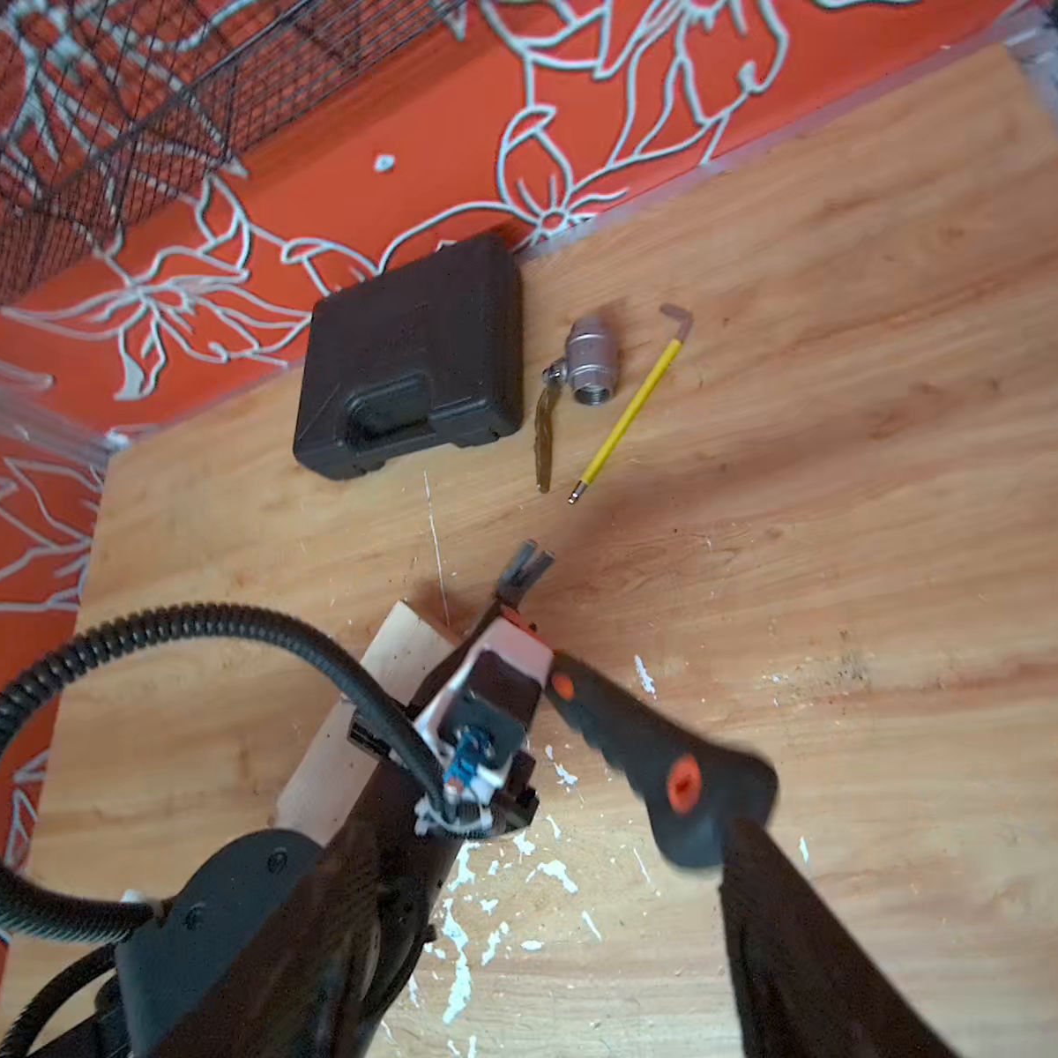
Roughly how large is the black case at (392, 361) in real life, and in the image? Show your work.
Actual size ≈ 23.5 cm
Edge pixels: (302, 385), (520, 329)
Apparent size = √((520 − 302)² + (385 − 329)²) = 225 px
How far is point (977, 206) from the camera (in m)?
0.447
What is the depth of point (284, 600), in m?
0.623
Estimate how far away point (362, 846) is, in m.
0.087
